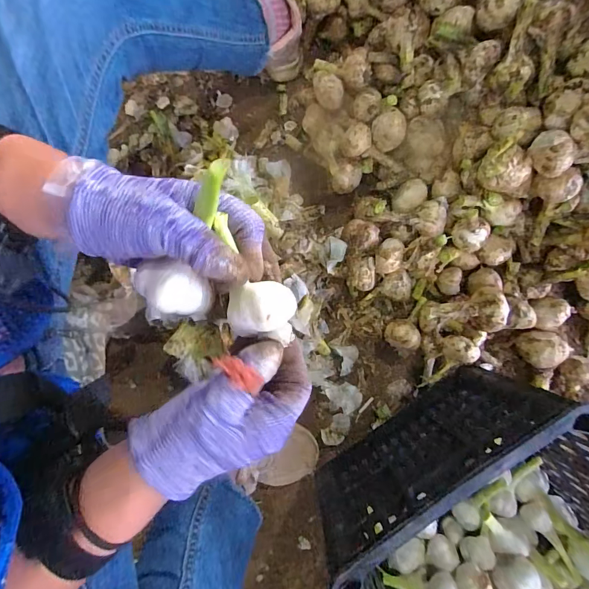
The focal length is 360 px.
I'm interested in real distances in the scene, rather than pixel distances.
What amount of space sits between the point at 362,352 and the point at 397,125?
1.204 ft

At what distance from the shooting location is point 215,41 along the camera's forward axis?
1.680 feet

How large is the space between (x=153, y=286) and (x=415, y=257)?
0.428m

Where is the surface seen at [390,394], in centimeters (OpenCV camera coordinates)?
(16.2, 16.9, 60.8)

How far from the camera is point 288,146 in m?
0.675

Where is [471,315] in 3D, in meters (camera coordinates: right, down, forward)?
(0.261, 0.032, 0.531)

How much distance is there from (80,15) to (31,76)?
7.8 cm

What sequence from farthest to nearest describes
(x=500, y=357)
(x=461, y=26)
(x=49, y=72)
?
(x=500, y=357) > (x=461, y=26) > (x=49, y=72)

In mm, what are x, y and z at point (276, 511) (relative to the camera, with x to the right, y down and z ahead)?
(-29, 347, 576)

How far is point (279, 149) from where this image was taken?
67.6 cm

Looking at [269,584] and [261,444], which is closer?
[261,444]

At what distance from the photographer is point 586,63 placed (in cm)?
44.7

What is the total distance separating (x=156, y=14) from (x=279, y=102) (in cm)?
29.6

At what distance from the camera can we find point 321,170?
2.167 feet

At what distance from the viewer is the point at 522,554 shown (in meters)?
0.450

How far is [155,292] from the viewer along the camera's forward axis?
23.0 centimetres

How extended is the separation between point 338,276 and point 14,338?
451 millimetres

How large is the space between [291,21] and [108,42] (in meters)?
0.366

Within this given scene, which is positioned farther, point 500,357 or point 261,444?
point 500,357

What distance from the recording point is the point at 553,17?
436 mm

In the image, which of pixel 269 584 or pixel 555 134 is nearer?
pixel 555 134

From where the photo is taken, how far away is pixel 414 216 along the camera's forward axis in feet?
1.872

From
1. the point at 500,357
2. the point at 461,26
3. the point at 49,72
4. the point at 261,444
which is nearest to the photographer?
the point at 261,444
